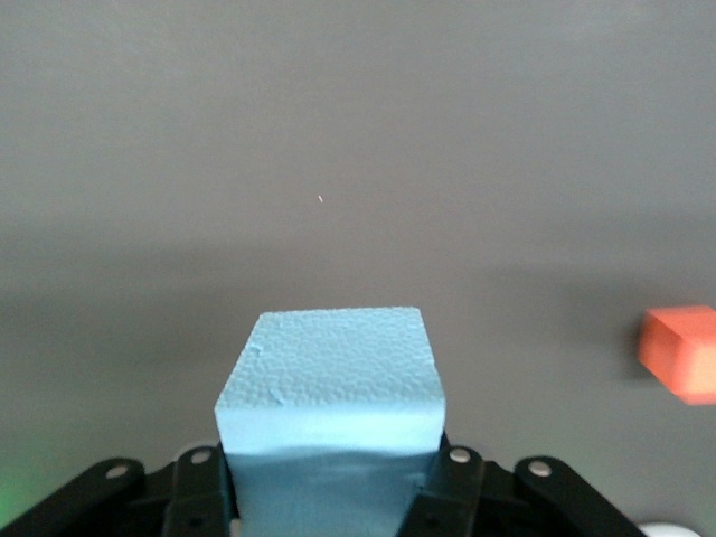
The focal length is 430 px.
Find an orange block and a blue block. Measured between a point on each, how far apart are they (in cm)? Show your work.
Orange block: pixel (677, 349), depth ≈ 39.8 cm
Blue block: pixel (329, 411), depth ≈ 10.5 cm
Difference in the image plane ≈ 30.4 cm
Depth difference = 39.8 - 10.5 = 29.3 cm
Distance = √(difference in the image plane² + depth difference²) = √(30.4² + 29.3²) = 42.2 cm
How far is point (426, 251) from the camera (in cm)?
42.2
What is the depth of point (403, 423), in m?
0.107
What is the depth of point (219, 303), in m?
0.451
